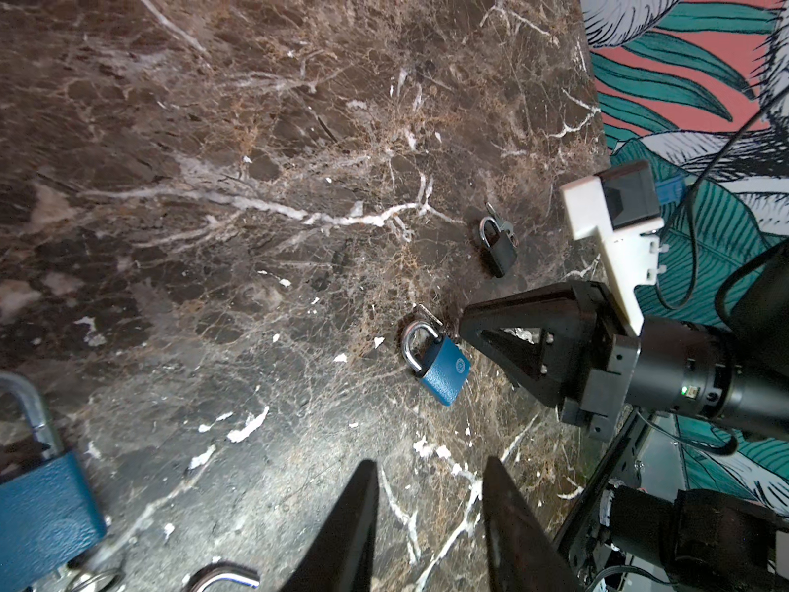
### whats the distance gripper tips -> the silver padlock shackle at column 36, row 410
5.8 inches.

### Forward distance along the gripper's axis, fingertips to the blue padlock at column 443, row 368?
5.0 inches.

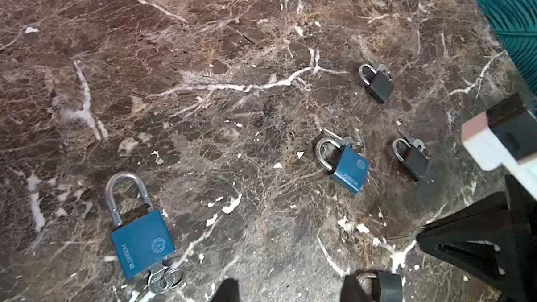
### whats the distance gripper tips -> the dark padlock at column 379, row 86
12.6 inches.

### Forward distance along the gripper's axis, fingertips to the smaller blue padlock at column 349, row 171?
7.9 inches.

